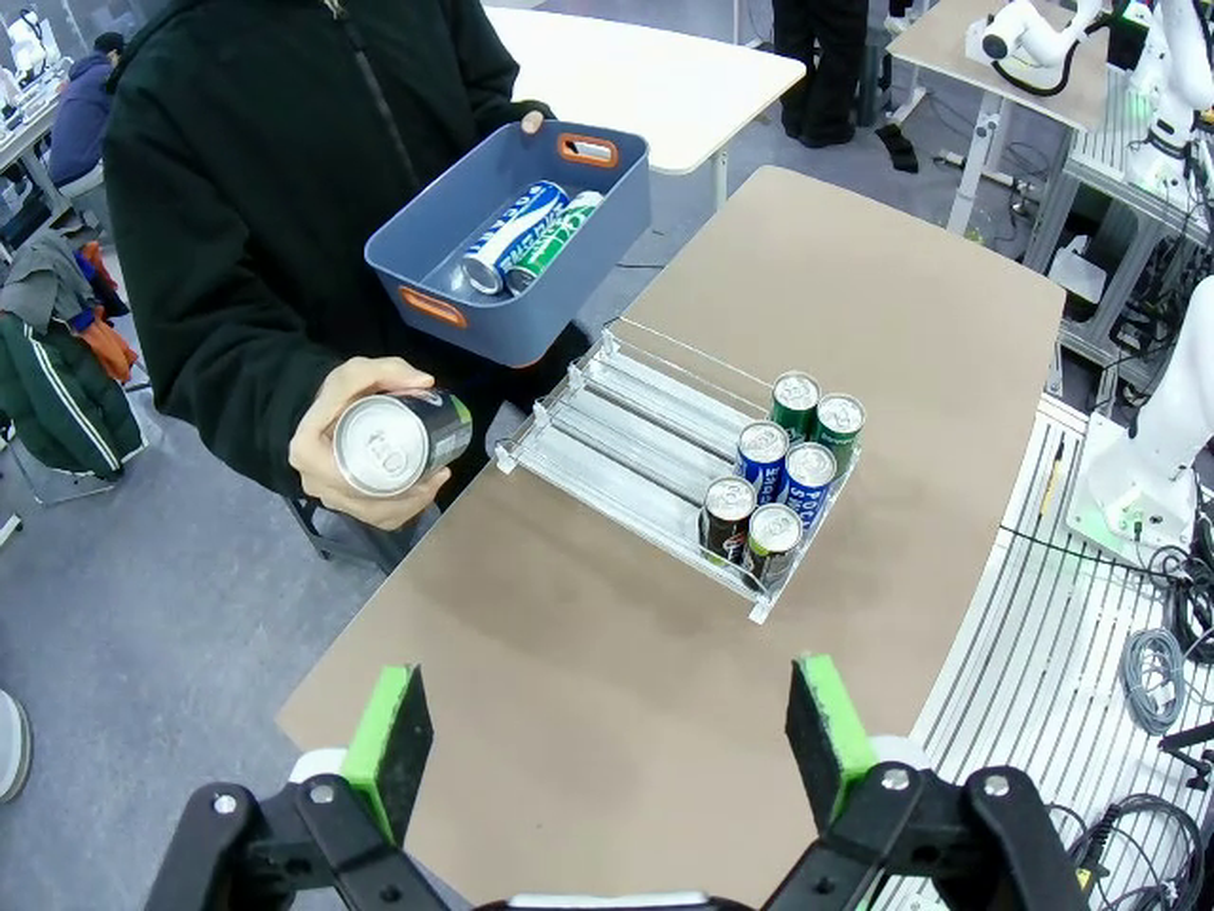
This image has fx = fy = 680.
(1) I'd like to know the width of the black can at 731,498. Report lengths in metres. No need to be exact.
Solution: Just about 0.05 metres.
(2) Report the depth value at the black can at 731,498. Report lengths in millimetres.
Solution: About 663 millimetres from the camera.
